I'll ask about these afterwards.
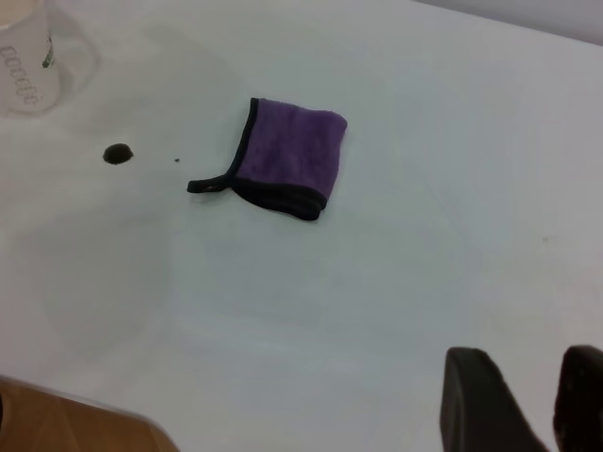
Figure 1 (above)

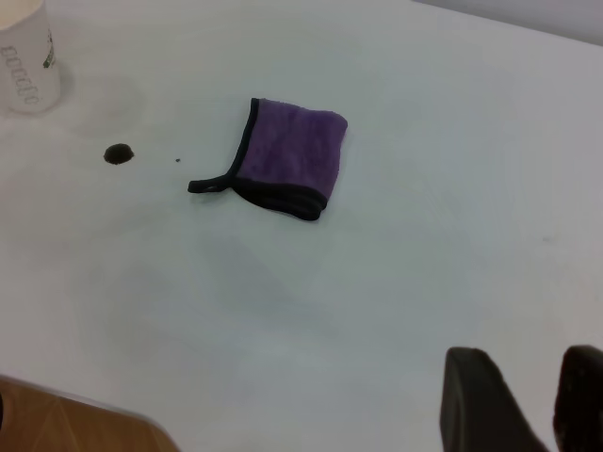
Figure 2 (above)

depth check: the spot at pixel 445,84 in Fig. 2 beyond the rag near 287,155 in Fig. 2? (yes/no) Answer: yes
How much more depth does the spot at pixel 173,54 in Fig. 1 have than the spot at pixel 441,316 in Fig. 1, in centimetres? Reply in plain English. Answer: Close to 14.8 centimetres.
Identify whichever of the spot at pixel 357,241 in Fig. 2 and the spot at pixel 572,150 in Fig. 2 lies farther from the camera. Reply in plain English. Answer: The spot at pixel 572,150 in Fig. 2, it's more distant.
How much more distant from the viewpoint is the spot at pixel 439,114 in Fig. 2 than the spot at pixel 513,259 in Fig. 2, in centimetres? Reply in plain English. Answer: Roughly 9.4 centimetres farther from the camera.
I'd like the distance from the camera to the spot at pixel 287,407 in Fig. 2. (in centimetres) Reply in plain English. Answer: About 45.6 centimetres from the camera.
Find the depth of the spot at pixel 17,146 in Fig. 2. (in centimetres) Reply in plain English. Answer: About 57.1 centimetres.
